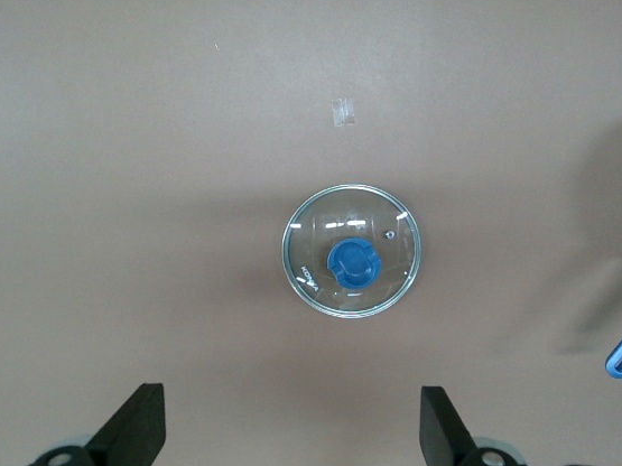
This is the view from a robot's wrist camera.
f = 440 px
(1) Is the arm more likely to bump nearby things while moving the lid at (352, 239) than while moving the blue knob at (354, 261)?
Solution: yes
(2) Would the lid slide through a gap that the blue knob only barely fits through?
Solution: no
